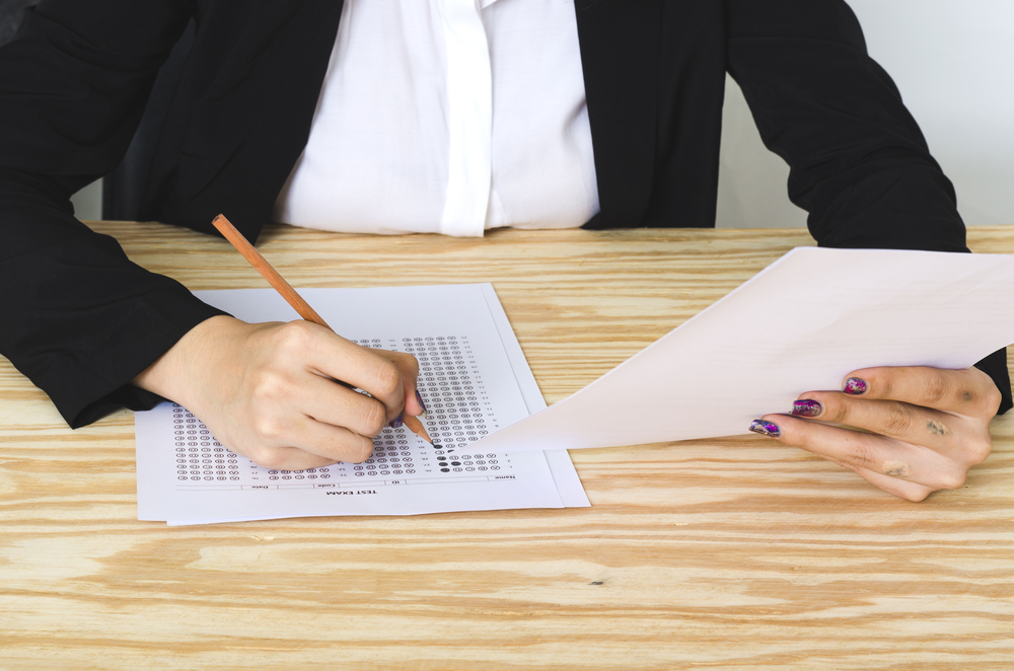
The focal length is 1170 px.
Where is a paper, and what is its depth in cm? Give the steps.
Position in the image: (400, 460)
Opposite edges: (138, 466), (536, 390)
Apparent size = √((536 - 138)² + (466 - 390)²) = 405 px
True size ≈ 21.3 cm
Depth = focal length × true size / apparent size = 1170 × 21.3 / 405 = 61.5 cm
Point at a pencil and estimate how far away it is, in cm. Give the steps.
Position in the image: (290, 296)
Opposite edges: (215, 217), (432, 442)
Apparent size = √((432 - 215)² + (442 - 217)²) = 313 px
True size ≈ 15.6 cm
Depth = focal length × true size / apparent size = 1170 × 15.6 / 313 = 58.3 cm
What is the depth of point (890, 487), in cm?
62.7
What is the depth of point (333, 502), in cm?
57.5
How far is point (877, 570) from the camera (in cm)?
57.5
